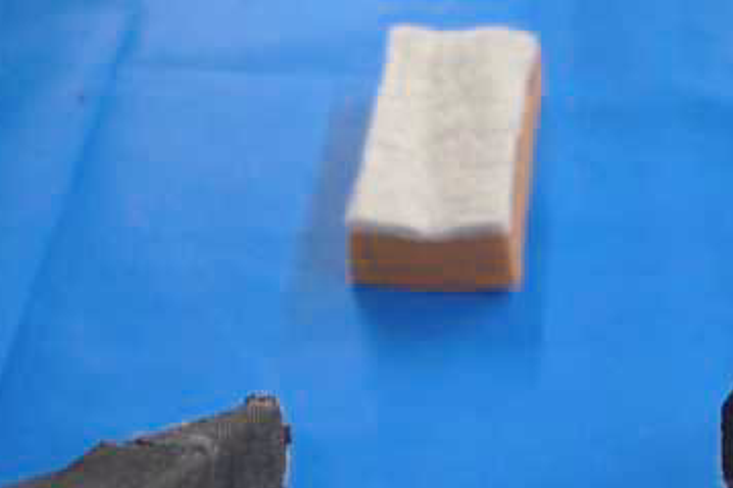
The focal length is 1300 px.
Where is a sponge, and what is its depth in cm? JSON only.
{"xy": [437, 205], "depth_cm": 42.2}
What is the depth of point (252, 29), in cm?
52.9
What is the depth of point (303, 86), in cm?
50.5
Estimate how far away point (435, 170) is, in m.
0.433
